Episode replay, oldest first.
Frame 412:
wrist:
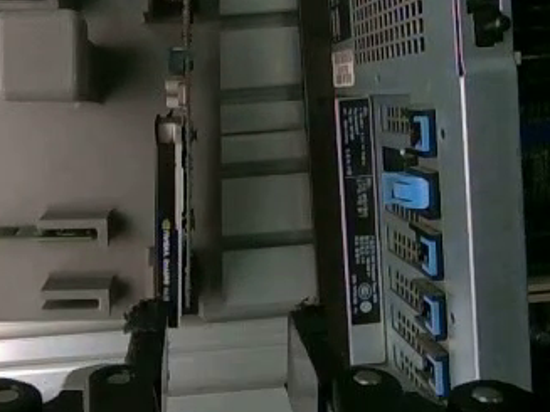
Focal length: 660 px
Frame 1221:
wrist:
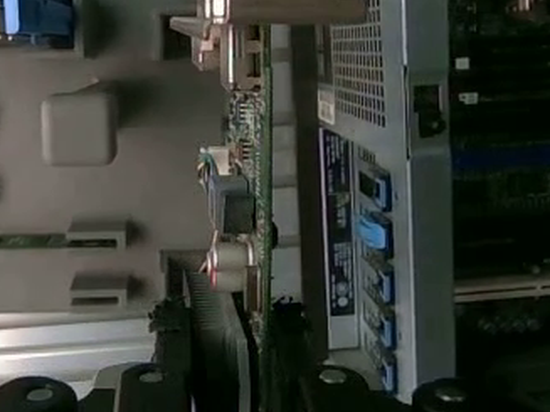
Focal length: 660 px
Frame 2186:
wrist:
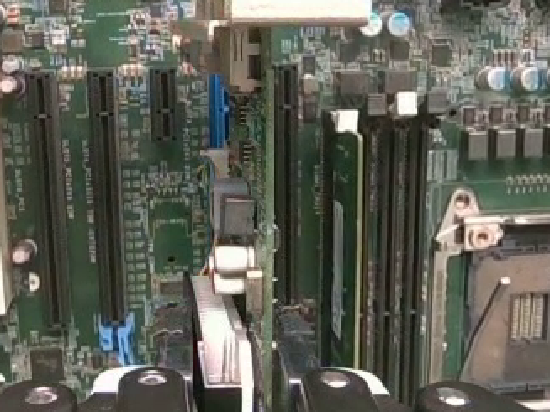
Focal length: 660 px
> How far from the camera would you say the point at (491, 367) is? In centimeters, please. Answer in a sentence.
The depth is 27.3 cm.
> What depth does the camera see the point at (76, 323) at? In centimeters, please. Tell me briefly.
Roughly 23.7 cm.
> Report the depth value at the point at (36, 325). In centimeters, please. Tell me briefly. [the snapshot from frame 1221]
About 42.7 cm from the camera.
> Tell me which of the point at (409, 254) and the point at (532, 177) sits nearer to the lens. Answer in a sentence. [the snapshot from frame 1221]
It looks like the point at (409, 254) is nearer.
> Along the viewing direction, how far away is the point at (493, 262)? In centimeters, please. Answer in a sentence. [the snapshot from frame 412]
That's 20.6 cm.
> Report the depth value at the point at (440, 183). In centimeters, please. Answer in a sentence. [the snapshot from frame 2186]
It's roughly 25.1 cm from the lens.
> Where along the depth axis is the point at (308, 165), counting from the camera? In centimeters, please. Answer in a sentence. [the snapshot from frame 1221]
The depth is 41.0 cm.
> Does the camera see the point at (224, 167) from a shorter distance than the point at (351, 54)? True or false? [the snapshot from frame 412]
false
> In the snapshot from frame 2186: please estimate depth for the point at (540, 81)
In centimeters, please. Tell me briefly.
24.7 cm from the camera.
